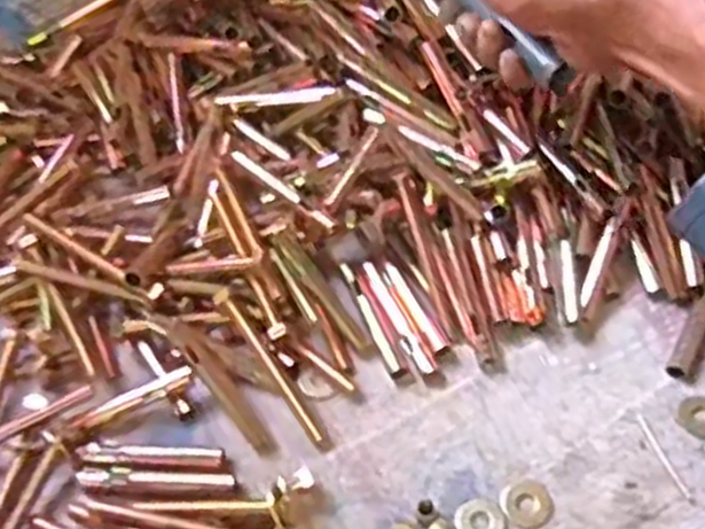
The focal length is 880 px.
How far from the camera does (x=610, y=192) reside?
546mm

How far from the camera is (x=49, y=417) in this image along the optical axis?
1.616 ft

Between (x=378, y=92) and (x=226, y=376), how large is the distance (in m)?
0.206

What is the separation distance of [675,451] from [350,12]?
35.1 cm

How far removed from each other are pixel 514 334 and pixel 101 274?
0.820 feet

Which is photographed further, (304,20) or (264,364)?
(304,20)

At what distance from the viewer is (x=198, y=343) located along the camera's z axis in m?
0.498

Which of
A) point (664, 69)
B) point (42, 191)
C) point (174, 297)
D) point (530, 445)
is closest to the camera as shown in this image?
point (664, 69)

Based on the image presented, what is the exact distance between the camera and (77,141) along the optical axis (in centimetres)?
61.4

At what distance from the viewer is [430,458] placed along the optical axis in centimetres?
47.4

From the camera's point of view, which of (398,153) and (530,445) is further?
(398,153)

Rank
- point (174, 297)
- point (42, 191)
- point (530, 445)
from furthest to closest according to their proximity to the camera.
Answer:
point (42, 191), point (174, 297), point (530, 445)

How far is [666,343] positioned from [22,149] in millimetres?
453

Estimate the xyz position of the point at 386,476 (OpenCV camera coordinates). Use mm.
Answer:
(19, 115, 471)

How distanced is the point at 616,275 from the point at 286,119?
0.247 meters

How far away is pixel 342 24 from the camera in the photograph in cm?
57.6

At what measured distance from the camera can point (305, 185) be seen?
558 mm

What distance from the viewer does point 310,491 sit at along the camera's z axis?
45.1 centimetres

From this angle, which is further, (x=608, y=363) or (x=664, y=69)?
(x=608, y=363)

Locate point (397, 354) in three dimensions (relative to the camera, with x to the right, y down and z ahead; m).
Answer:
(0.026, 0.052, 0.510)

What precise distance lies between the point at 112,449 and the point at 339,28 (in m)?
0.299

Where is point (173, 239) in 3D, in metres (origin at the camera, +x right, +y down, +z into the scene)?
(-0.114, -0.016, 0.559)

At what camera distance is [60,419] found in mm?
496
